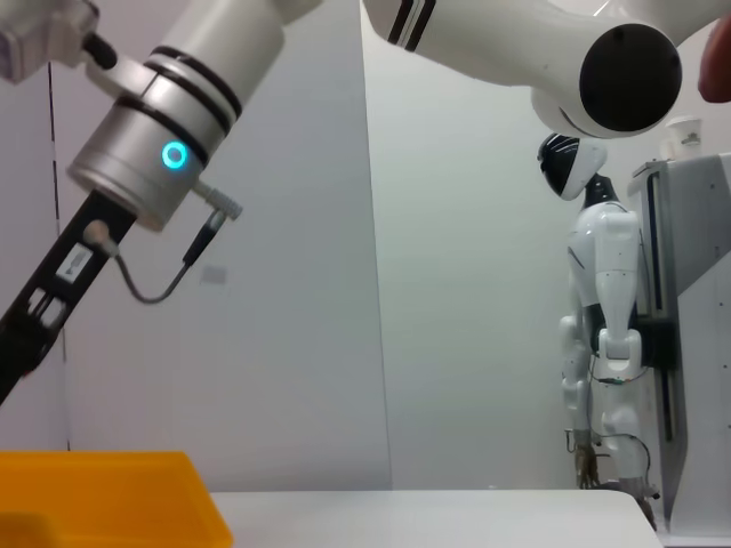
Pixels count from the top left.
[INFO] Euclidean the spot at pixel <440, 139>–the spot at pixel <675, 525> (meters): 1.56
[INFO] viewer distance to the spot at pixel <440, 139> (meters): 2.71
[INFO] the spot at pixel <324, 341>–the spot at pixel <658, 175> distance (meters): 1.38
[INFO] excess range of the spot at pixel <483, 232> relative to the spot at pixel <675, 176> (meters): 0.83
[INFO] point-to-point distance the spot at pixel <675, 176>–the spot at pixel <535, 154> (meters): 0.87
